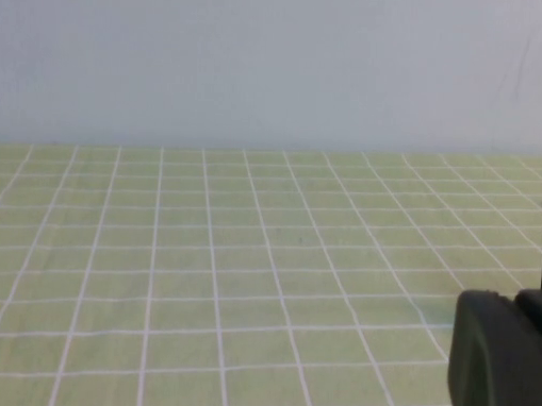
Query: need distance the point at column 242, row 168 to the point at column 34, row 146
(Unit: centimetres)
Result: 24.9 cm
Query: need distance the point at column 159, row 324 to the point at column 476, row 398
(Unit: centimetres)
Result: 36.7 cm
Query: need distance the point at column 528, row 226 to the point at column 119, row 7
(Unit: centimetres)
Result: 48.0 cm
